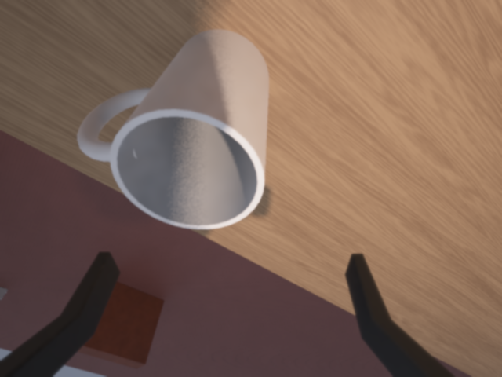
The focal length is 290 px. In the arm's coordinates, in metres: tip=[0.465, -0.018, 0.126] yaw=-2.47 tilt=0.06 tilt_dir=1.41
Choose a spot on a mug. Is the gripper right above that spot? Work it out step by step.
Mug: at (190, 152)
Where the gripper would land: (254, 91)
Error right in the picture ≈ -0.040 m
Error up in the picture ≈ -0.022 m
Picture right, in the arm's axes = (cos(yaw), sin(yaw)) = (cos(-2.47), sin(-2.47)) = (-0.783, -0.622)
Picture up, in the arm's axes = (-sin(yaw), cos(yaw)) = (0.622, -0.783)
Move = error right × picture right + error up × picture up = -0.040 × (-0.783, -0.622) + (-0.022) × (0.622, -0.783) = (0.018, 0.042) m
New position = tip + move = (0.465, -0.018) + (0.018, 0.042) = (0.483, 0.024) m
Distance to move = √(0.018² + 0.042²) = 0.046 m
Lined up (within 0.02 m)? 0.046 ≥ 0.02, so no
